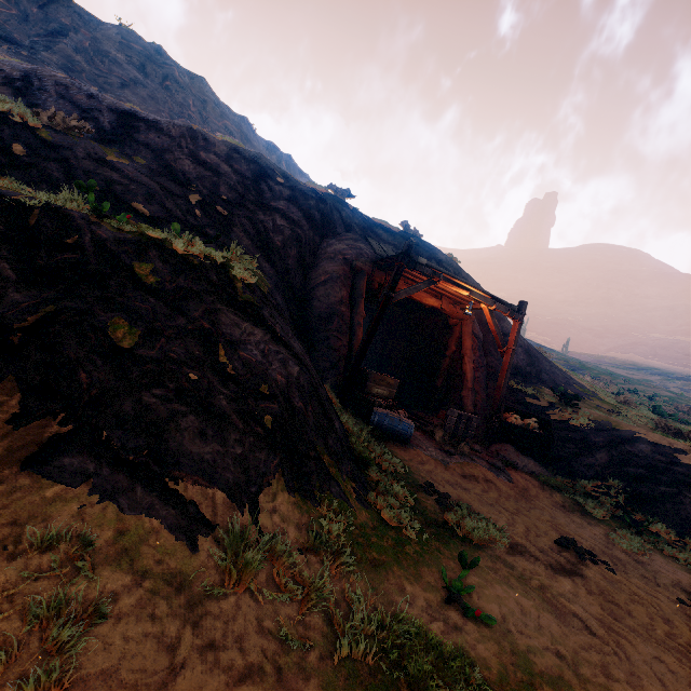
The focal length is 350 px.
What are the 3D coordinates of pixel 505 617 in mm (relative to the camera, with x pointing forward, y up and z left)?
(3230, -2539, -1499)

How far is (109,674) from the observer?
1.67 metres

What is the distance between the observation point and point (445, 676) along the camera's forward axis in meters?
2.30

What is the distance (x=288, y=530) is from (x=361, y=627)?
1.04m

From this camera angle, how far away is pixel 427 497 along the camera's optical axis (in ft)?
18.5

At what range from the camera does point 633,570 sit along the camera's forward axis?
550cm

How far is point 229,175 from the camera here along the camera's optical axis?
39.4ft

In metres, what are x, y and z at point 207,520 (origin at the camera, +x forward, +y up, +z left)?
(2.64, -1.34, 1.05)

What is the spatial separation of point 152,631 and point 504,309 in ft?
37.0

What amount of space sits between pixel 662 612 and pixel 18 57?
1343 inches

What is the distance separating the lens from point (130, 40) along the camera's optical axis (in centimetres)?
2889

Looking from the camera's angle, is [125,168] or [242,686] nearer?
[242,686]

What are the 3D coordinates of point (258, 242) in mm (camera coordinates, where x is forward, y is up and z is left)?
(9984, 2980, 2512)

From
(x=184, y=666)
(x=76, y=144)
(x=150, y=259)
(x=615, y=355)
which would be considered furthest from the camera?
(x=615, y=355)

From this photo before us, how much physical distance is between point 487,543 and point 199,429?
13.4 ft

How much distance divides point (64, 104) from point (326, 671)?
16.1 m

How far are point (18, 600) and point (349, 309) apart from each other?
372 inches

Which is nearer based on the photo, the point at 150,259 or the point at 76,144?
the point at 150,259

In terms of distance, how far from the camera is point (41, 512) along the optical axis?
222 cm

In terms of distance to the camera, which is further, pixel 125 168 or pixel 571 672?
pixel 125 168

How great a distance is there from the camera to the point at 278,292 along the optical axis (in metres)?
9.12

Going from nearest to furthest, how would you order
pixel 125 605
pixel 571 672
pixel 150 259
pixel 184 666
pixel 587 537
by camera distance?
pixel 184 666 → pixel 125 605 → pixel 571 672 → pixel 150 259 → pixel 587 537

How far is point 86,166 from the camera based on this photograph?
8.22 metres
